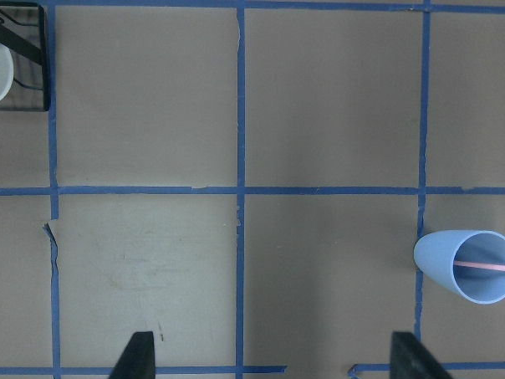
Centering the tool tip on the cup at (441, 250) calls for a sideways translation of 21.2 cm right.
The along-axis distance from the fingertips to the cup at (441, 250) works out to 27.6 cm.
